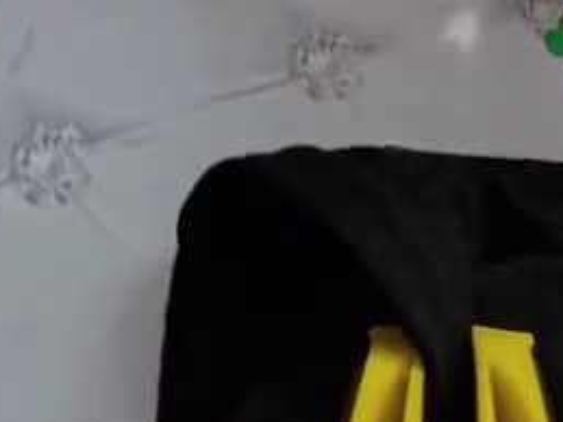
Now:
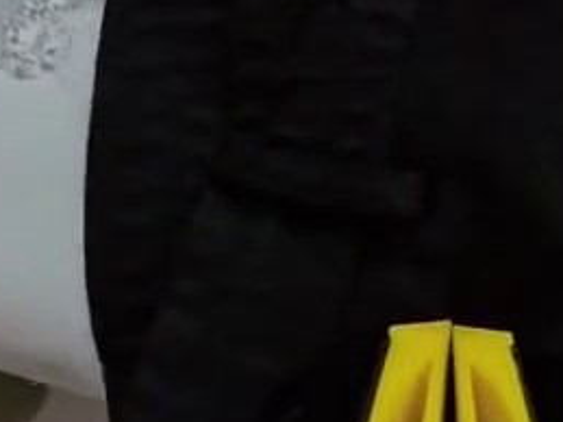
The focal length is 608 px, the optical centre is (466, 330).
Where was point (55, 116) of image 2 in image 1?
out of view
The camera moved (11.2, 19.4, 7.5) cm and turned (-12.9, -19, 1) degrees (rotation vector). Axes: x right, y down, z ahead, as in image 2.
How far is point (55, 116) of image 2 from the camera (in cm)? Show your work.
Match in image 1: out of view, so can't triangulate
Estimated depth ≈ 16.2 cm
